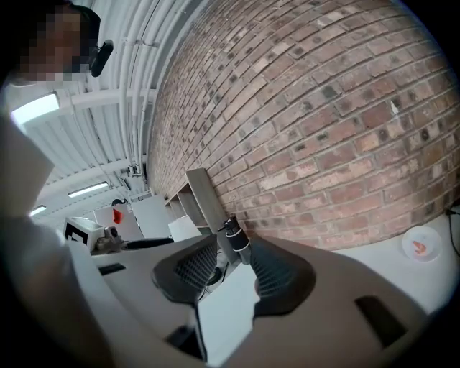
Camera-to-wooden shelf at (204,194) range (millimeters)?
606 mm

